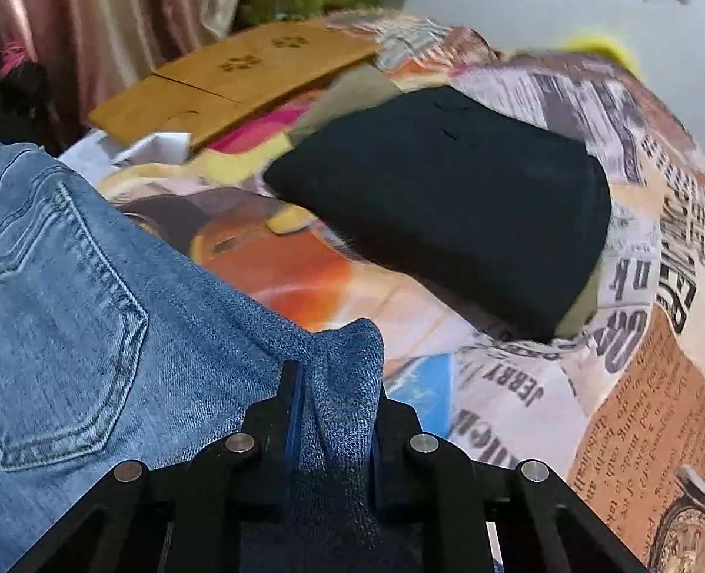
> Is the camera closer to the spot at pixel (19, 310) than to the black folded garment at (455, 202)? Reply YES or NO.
YES
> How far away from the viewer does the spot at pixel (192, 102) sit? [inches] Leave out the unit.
19.1
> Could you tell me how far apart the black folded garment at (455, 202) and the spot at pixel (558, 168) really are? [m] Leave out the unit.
0.114
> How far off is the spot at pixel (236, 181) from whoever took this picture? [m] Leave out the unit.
0.318
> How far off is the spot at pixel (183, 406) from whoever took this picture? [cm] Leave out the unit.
11.4
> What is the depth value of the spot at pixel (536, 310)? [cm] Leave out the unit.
19.3
